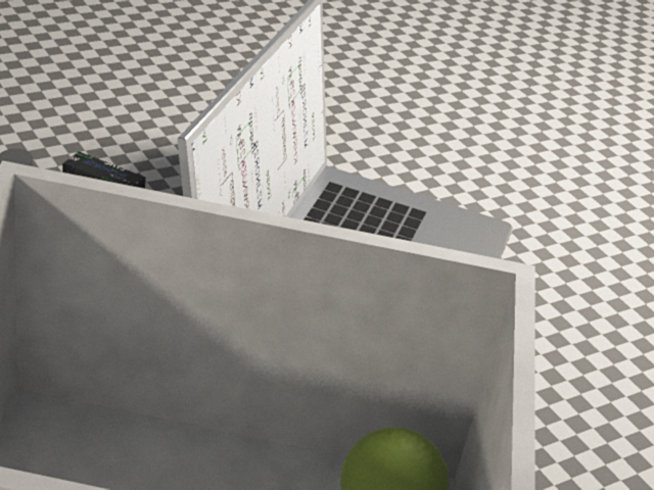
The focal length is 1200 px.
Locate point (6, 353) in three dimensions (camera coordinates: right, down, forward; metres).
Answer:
(-0.255, 0.087, 0.952)

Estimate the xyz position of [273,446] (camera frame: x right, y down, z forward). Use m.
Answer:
(-0.044, 0.167, 0.994)

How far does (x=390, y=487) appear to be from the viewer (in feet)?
2.753

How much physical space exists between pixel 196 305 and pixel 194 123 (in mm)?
163

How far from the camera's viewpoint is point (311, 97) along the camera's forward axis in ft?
4.092

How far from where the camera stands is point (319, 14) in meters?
1.230

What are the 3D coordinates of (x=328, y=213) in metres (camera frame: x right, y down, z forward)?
(0.002, -0.033, 1.258)

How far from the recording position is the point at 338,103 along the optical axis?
58.05 inches

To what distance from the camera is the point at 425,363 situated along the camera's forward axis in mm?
927

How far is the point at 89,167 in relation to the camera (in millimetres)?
1115

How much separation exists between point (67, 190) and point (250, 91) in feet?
0.849

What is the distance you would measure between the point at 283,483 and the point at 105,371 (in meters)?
0.171

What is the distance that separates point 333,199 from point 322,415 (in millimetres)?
360

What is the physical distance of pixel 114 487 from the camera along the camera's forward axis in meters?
0.935

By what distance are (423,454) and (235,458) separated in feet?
0.629

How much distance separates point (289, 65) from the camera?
1.171 m

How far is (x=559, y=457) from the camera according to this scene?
1.036 meters
